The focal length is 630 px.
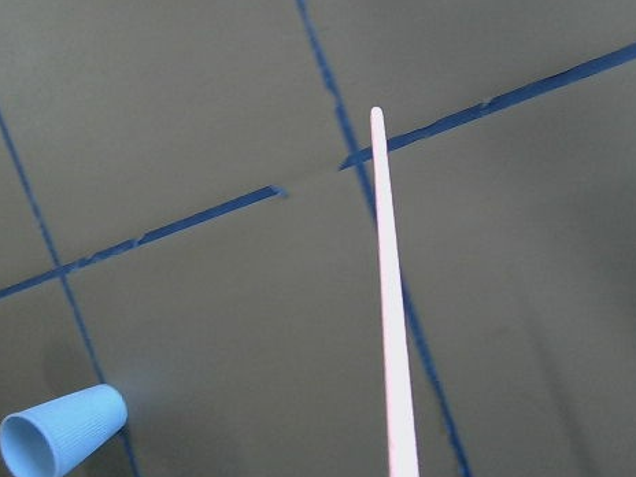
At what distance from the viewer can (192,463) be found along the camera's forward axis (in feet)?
2.251

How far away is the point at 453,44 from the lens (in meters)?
0.472

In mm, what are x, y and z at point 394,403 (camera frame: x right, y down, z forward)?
(19, 41, 157)

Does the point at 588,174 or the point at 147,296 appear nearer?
the point at 588,174

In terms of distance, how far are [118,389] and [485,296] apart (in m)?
0.436

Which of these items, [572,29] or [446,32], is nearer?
[572,29]

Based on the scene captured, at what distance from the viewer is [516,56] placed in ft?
1.484

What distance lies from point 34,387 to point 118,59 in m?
0.417

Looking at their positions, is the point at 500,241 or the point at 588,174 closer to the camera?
the point at 588,174

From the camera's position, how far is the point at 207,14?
567 millimetres

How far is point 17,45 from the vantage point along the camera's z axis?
0.682 meters

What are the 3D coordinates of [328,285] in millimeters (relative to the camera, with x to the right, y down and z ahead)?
(9, 42, 564)

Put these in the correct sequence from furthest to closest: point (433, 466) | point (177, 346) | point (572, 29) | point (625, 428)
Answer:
point (177, 346), point (433, 466), point (625, 428), point (572, 29)

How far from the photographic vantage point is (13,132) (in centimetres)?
71.1

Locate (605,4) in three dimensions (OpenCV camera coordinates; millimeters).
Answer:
(193, -157, 419)

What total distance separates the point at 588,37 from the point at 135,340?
0.525 meters

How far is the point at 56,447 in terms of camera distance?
62.4 centimetres

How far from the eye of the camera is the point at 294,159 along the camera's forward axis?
0.555 meters

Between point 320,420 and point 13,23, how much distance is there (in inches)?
20.26

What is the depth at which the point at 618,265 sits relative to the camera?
0.446 metres

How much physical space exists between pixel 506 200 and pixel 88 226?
1.447ft

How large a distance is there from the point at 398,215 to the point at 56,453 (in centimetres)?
40.4

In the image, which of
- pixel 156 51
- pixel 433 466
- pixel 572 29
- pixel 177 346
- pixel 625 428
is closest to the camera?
pixel 572 29
